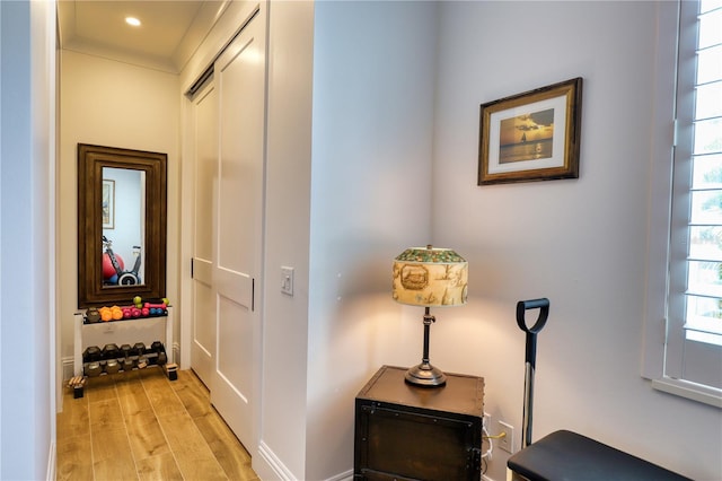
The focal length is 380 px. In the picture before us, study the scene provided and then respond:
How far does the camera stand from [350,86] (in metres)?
1.69

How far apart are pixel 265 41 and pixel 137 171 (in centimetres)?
209

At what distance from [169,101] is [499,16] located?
2.97 meters

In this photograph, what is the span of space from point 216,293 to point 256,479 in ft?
3.94

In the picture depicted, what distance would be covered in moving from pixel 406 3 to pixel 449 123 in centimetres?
62

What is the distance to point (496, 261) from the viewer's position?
1.75 metres

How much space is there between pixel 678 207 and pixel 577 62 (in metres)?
0.67

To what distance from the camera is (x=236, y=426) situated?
2.32m

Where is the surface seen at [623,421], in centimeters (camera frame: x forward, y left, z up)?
(134, -93, -64)

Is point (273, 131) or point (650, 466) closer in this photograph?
point (650, 466)

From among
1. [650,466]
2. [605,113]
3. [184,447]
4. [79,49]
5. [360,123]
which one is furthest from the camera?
[79,49]

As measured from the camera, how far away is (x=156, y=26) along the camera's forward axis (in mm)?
2822

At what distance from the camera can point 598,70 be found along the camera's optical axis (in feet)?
4.65

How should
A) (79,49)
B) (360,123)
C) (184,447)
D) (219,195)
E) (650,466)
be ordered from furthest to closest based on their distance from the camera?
(79,49) > (219,195) > (184,447) > (360,123) > (650,466)

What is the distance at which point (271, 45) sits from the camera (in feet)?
6.14

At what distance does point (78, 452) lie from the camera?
7.00 ft

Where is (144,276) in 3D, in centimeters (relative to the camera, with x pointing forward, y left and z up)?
(339, 192, -32)

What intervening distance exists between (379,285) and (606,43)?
131 cm

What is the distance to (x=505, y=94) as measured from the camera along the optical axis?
1718 mm

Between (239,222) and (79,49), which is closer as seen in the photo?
(239,222)

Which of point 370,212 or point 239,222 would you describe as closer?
point 370,212

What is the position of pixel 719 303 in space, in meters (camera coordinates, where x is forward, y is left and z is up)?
(1.14, -1.07, -0.19)

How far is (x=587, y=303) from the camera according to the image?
1.45 meters
